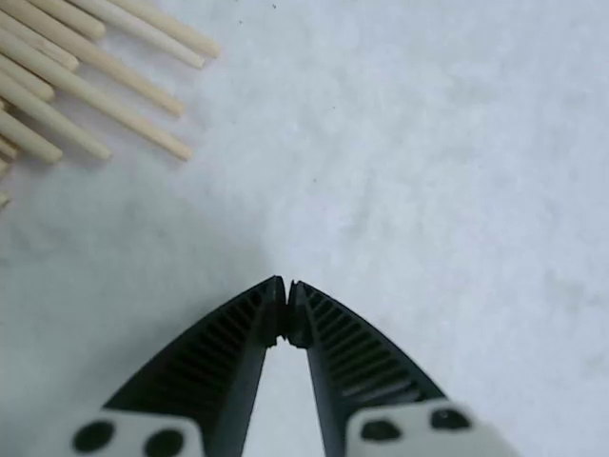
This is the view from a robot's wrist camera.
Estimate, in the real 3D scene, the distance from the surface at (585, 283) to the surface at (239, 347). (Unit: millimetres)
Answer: 139 mm
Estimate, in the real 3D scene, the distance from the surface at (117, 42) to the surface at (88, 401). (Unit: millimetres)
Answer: 108 mm
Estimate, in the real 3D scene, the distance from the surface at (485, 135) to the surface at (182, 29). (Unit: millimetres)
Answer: 112 mm
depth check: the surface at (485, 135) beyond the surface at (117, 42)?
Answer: yep
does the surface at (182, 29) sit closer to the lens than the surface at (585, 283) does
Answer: yep
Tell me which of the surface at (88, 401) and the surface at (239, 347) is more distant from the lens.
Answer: the surface at (88, 401)
